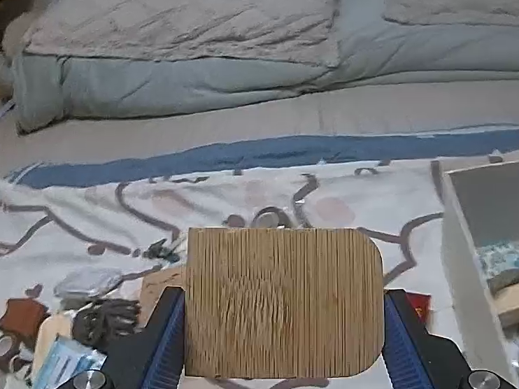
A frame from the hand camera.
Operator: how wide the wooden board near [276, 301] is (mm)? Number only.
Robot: 53
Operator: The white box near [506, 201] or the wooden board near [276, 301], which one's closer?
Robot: wooden board
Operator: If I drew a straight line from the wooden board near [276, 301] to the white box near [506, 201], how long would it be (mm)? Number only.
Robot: 374
